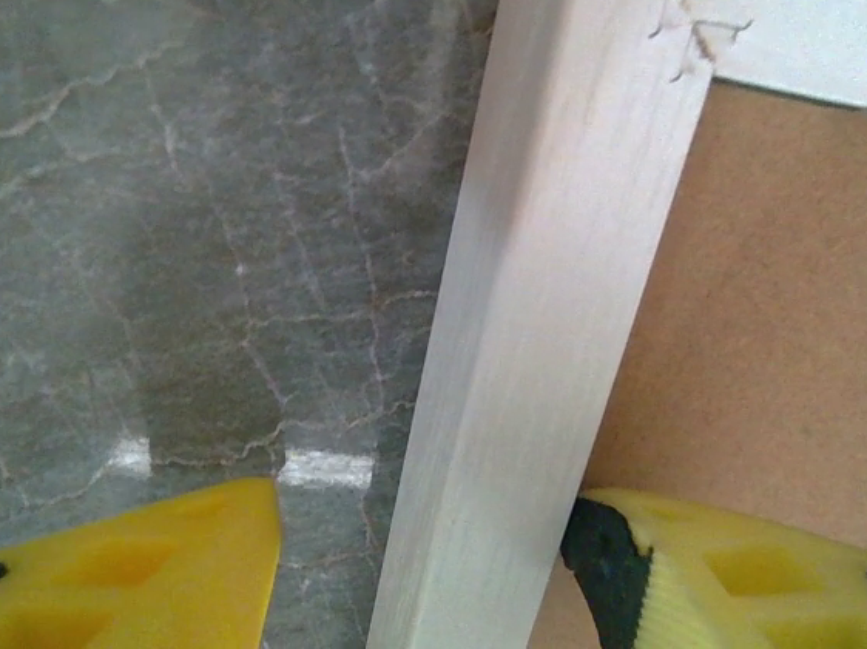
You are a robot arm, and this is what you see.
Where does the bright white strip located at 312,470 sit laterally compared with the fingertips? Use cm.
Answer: left: 2.1
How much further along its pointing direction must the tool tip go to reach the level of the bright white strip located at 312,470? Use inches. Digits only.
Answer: 0.4
